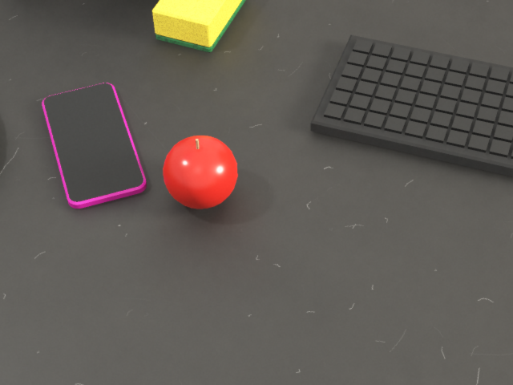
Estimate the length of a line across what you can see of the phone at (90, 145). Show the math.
Actual span ~ 7.0 cm
Edges: (55, 155), (130, 134)
Span in the image = sqrt((130 - 55)**2 + (155 - 134)**2) = 78 px
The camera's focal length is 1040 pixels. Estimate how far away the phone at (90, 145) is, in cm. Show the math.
Depth = focal length * actual span / span in the image = 1040 * 7.0 / 78 = 93.3 cm
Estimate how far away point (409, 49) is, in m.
1.014
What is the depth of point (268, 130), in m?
0.966
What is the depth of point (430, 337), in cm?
81.0
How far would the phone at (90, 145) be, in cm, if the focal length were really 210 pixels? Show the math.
Depth = focal length * actual span / span in the image = 210 * 7.0 / 78 = 18.8 cm
